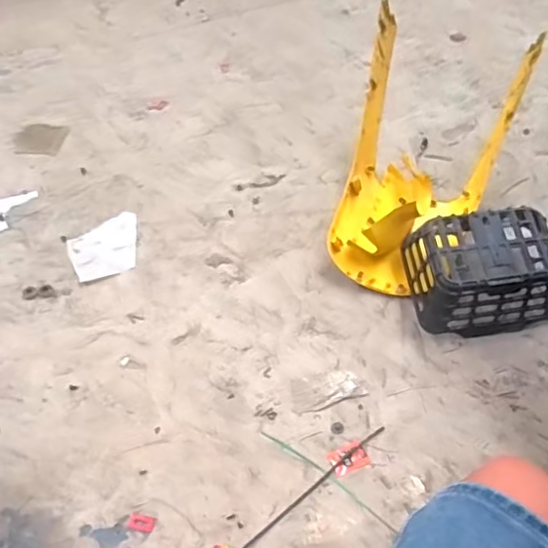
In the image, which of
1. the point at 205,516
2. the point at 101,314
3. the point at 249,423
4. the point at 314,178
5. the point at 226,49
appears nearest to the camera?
the point at 205,516

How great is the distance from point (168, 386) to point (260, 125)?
0.903 metres

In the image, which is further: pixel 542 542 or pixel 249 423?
pixel 249 423

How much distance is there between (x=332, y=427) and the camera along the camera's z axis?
1.066 meters

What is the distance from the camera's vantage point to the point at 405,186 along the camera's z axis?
57.75 inches

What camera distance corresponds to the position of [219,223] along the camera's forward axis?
151.0cm

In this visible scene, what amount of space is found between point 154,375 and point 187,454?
0.210 meters

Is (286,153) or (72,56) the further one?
(72,56)

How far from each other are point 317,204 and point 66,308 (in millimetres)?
671

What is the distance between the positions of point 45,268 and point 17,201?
0.947 ft

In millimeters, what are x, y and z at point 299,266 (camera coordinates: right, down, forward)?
(67, -4, 1381)

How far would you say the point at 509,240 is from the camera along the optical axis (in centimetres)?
116.8

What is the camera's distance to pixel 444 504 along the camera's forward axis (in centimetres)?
45.3

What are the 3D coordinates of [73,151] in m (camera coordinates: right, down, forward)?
(-0.570, -0.323, 1.800)

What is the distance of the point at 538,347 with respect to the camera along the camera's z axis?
1147 mm

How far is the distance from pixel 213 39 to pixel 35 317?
1.227m

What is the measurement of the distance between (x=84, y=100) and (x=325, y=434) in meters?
1.371

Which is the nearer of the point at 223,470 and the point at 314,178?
the point at 223,470

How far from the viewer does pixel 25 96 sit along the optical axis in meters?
2.003

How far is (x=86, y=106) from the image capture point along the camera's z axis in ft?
6.294

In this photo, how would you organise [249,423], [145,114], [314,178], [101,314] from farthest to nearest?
[145,114], [314,178], [101,314], [249,423]

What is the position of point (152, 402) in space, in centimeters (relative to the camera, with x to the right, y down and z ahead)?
(-25.0, 27.3, 115.4)

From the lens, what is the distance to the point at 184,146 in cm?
176.1
